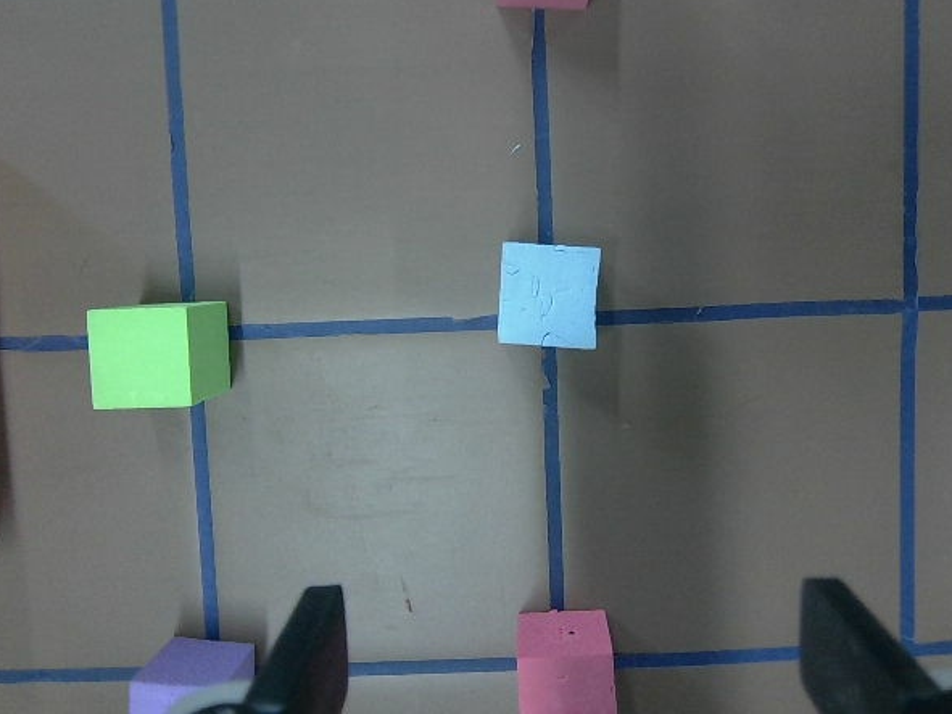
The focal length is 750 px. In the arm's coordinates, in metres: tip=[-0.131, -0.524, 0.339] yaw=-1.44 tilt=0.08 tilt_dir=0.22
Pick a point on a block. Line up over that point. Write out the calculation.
Block: pixel (157, 355)
Spot straight below the gripper: (537, 399)
Gap right in the image ≈ -0.231 m
Gap up in the image ≈ 0.038 m
Image right, in the arm's axes = (cos(yaw), sin(yaw)) = (cos(-1.44), sin(-1.44)) = (0.130, -0.991)
Image up, in the arm's axes = (-sin(yaw), cos(yaw)) = (0.991, 0.130)
Move = gap right · image right + gap up · image up = -0.231 · (0.130, -0.991) + 0.038 · (0.991, 0.130) = (0.008, 0.234) m
Target = tip + move = (-0.131, -0.524) + (0.008, 0.234) = (-0.123, -0.290) m
Length of the move = √(0.008² + 0.234²) = 0.234 m
Lined up to begin with (within 0.02 m)? 0.234 ≥ 0.02, so no
